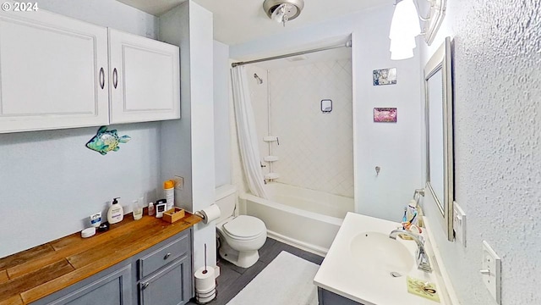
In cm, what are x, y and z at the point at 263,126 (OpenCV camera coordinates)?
(-11, -39, 368)

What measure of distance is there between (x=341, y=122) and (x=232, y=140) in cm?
144

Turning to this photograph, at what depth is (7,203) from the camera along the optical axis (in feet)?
4.63

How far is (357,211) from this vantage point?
2246mm

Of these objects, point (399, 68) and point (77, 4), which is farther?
point (399, 68)

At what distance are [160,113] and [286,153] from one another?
220cm

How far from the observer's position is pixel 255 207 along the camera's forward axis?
10.0ft

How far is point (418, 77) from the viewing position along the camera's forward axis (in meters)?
1.91

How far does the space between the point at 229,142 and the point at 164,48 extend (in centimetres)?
140

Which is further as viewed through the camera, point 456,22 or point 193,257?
point 193,257

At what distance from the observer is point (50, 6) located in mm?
1528

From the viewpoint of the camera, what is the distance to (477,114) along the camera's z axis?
0.68m

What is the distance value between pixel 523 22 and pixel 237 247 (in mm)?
2379

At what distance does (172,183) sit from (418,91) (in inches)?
83.3

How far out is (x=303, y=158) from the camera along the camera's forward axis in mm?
3609

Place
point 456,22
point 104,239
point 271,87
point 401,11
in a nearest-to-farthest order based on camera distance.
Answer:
point 456,22 < point 401,11 < point 104,239 < point 271,87

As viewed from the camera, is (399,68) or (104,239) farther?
(399,68)

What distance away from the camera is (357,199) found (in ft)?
7.34

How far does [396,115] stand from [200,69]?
1643mm

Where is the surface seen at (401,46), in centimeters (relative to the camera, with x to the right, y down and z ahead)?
(67, -54, 126)

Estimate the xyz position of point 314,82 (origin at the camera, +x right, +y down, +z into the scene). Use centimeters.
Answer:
(60, -96, 338)

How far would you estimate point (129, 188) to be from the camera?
200 centimetres

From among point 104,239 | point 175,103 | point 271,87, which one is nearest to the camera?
point 104,239
